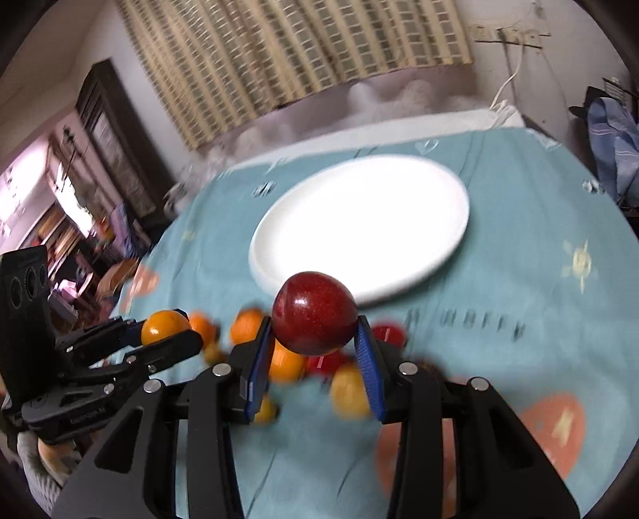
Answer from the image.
Which lies at a shorter distance from the camera: the spot at (256, 400) or the spot at (128, 342)?
Answer:
spot at (256, 400)
How much more remote from the camera is the spot at (338, 205) than the spot at (251, 395)? (Unit: mm) Just the number.
Answer:
271
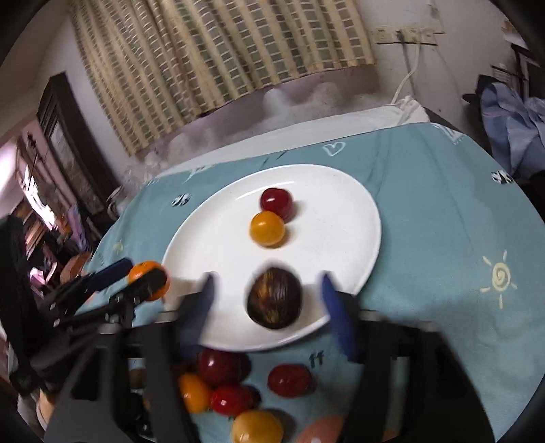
Which lies at a shorter distance from the camera: the spot at (264, 152) or the spot at (372, 180)?
Answer:
spot at (372, 180)
How much more remote from the camera is the spot at (287, 48) than the spot at (413, 292)? (Unit: mm) Just the number.
Answer:
487
